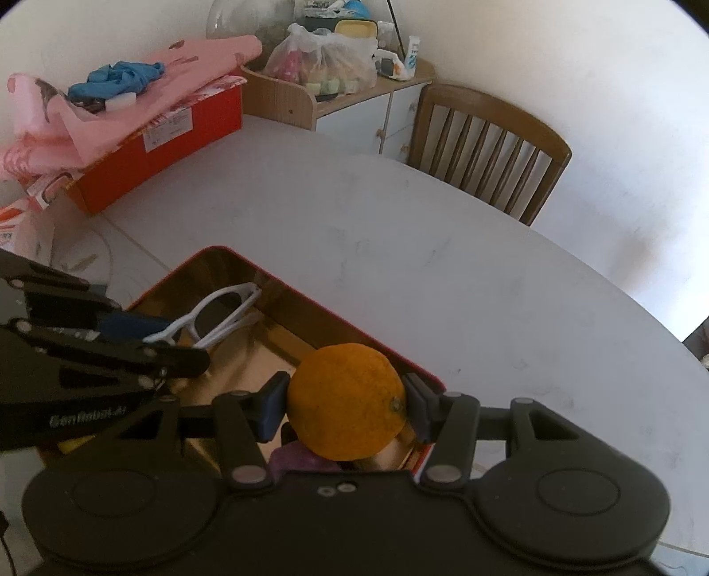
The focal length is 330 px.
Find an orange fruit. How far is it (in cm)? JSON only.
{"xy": [345, 405], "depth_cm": 11.4}
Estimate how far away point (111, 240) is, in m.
0.291
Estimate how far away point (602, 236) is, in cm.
82.1
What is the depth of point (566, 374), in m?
0.251
